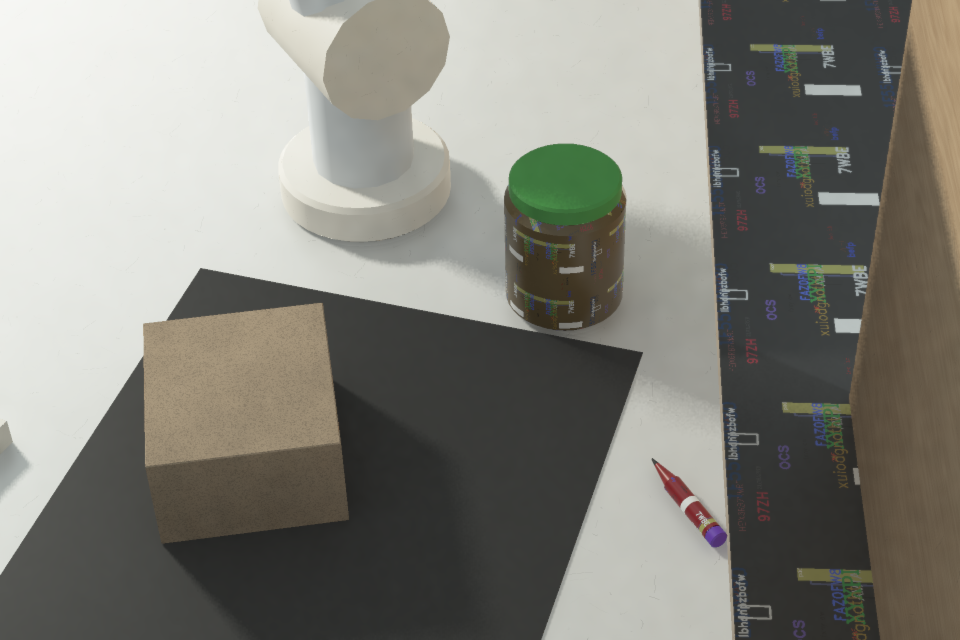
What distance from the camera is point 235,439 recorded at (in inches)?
46.25

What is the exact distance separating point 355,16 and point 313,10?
0.04 meters

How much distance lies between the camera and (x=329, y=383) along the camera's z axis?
121.2 centimetres

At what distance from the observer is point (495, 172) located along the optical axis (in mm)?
1507

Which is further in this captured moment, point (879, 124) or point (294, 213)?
point (879, 124)

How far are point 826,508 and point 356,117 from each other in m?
1.03

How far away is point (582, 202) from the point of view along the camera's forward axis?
4.219 ft

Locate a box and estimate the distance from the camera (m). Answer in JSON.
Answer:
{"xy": [241, 423], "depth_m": 1.186}

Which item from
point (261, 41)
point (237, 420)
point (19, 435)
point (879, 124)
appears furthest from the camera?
point (879, 124)

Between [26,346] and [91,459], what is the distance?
0.14 m

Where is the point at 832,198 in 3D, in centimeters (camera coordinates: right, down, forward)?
(51.2, -17.7, 261.9)

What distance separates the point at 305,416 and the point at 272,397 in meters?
0.03

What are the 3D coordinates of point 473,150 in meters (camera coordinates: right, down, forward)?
(-0.006, -0.144, 1.531)

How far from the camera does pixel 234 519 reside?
120.3 centimetres

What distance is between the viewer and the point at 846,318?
242.5 centimetres

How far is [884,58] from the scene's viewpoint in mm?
2883

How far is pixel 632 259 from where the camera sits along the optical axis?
141.9 cm

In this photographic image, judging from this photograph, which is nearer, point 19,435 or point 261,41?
point 19,435
